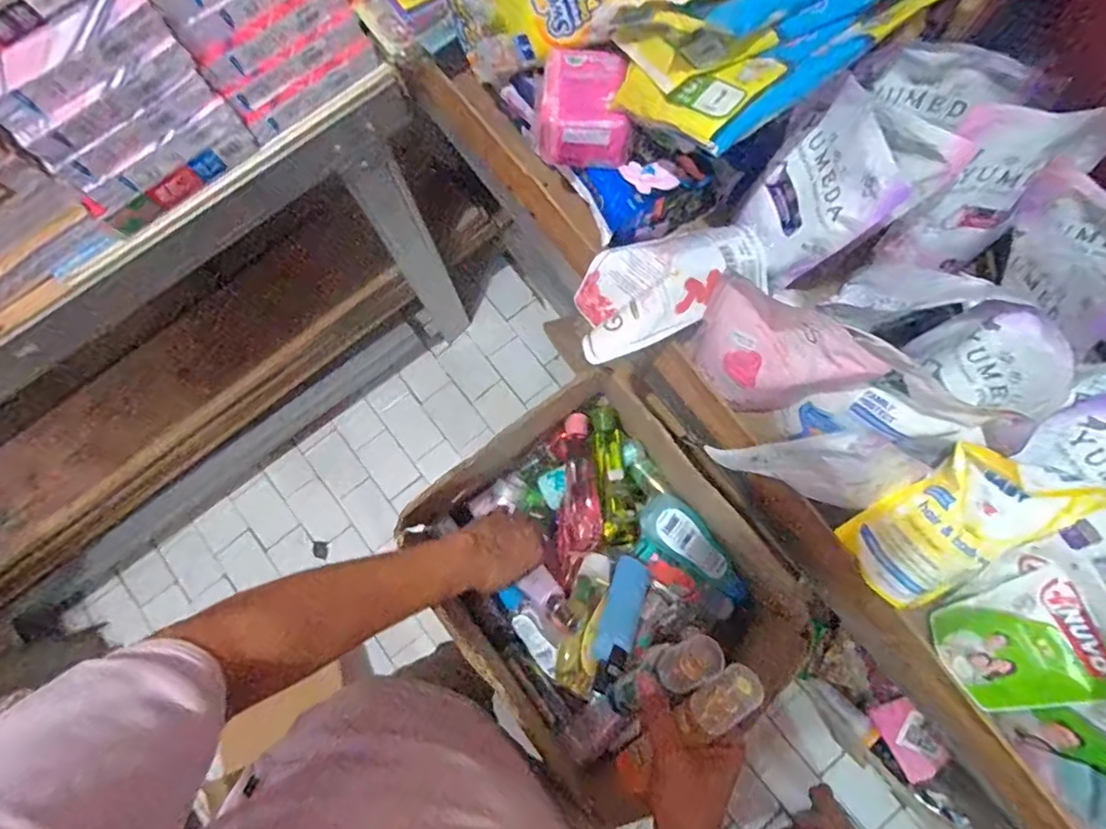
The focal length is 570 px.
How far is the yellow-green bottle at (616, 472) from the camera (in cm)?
69.8
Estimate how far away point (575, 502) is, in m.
0.66
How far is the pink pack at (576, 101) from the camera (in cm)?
52.2
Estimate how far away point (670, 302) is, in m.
0.53
